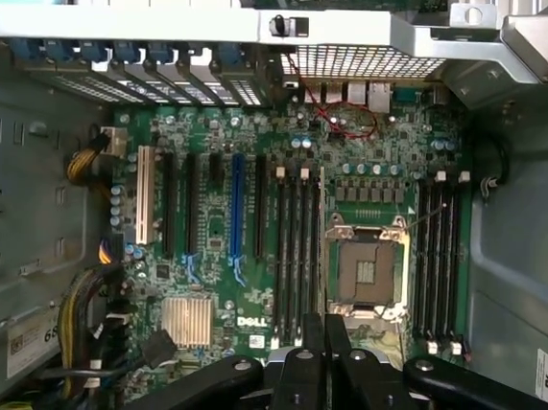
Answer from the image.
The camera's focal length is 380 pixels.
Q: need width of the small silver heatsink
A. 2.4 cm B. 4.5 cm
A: B
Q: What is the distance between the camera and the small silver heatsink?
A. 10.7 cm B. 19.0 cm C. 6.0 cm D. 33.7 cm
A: D
